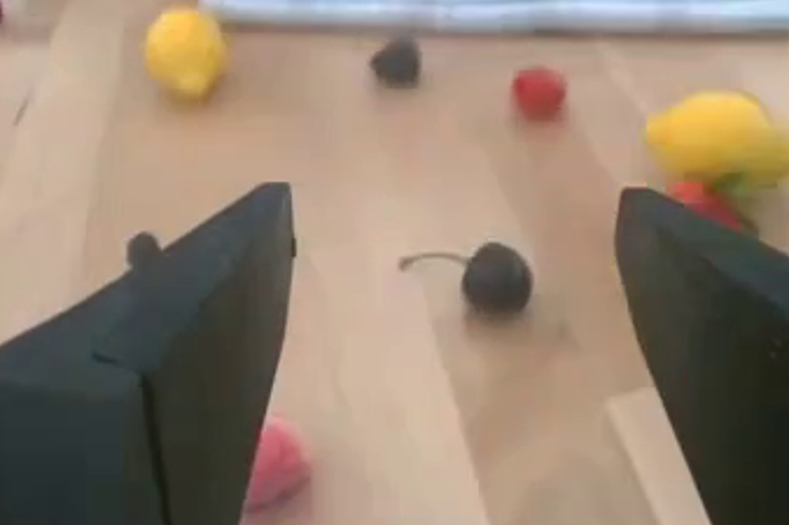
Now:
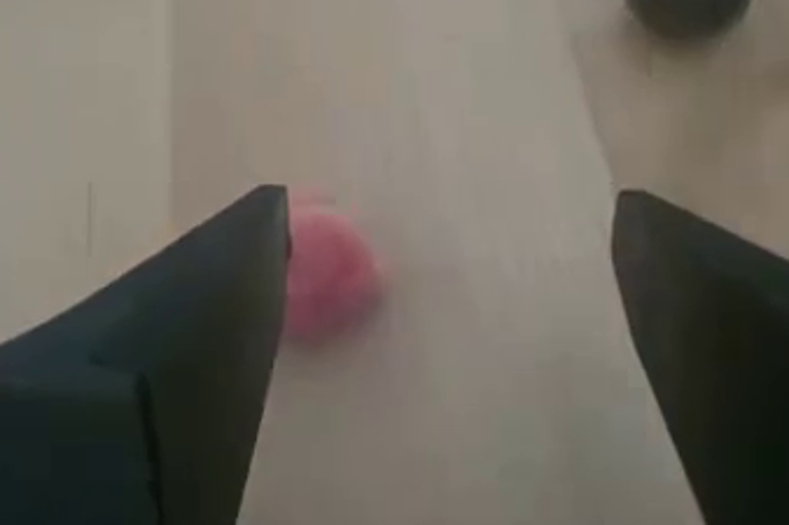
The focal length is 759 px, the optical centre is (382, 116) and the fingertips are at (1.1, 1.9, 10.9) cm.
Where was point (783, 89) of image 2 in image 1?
[560, 342]
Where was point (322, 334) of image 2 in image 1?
[267, 502]
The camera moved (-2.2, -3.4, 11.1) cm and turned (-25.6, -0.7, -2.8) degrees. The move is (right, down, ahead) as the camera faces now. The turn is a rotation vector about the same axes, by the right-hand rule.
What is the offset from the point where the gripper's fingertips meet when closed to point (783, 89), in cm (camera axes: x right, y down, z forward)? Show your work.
Same point in image 1: (560, 342)
Lens distortion: small
With the camera's turn undone = (560, 342) rotated by (25.6, 0.7, 2.8) degrees = (561, 4)
Shift in x = 561 - 783 = -222 px
Pixels from centre = 561 - 382 = 179 px
Depth = (focal length * move right - pixels from centre * move ahead) / shift = (759 * (-2.2) - 179 * 11.1) / (-222) = (-1669.8 - 1986.9) / (-222) = -3656.7 / (-222) = 16.5 cm
Right of the camera = (x - centre x) * depth / focal length = (783 - 382) * 16.5 / 759 = 8.7 cm
Down from the camera = (y - centre y) * depth / focal length = (89 - 116) * 16.5 / 759 = -0.6 cm
Offset = (right, down, depth) - fingertips = (8.7, -0.6, 16.5) - (1.1, 1.9, 10.9) = (7.6, -2.5, 5.6) cm
Between the fingers? no
